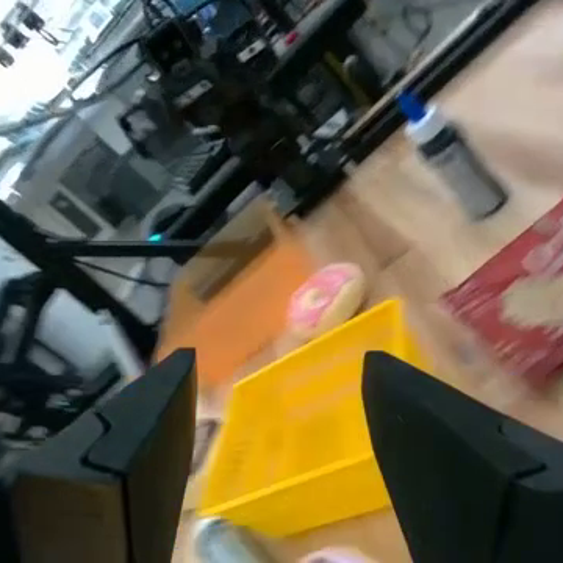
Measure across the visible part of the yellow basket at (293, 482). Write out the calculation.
Actual size ≈ 14.0 cm
Opposite edges: (285, 535), (344, 324)
Apparent size = √((344 − 285)² + (535 − 324)²) = 219 px
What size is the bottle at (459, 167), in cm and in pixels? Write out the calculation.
Actual size ≈ 12.0 cm
Opposite edges: (402, 93), (494, 212)
Apparent size = √((494 − 402)² + (212 − 93)²) = 150 px
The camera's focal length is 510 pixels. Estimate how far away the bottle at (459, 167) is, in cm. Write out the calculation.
Depth = focal length × actual size / apparent size = 510 × 12.0 / 150 = 40.8 cm
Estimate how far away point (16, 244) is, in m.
0.705
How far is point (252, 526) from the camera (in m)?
0.318
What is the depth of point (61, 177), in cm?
359.5
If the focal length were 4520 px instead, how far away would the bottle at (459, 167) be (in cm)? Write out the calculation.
Depth = focal length × actual size / apparent size = 4520 × 12.0 / 150 = 361.6 cm
